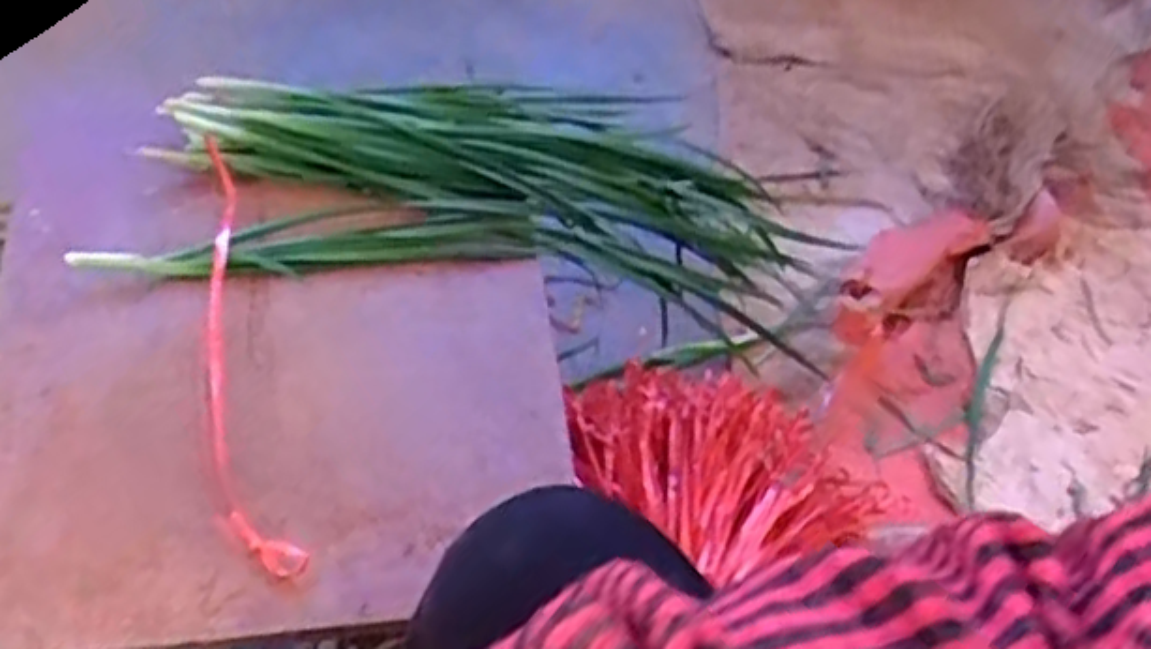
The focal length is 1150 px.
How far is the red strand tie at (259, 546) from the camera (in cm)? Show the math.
Edges: (206, 137), (294, 576)
Actual span ≈ 25.9 cm
Apparent span = √((294 − 206)² + (576 − 137)²) = 448 px
Distance = focal length × actual span / apparent span = 1150 × 25.9 / 448 = 66.5 cm
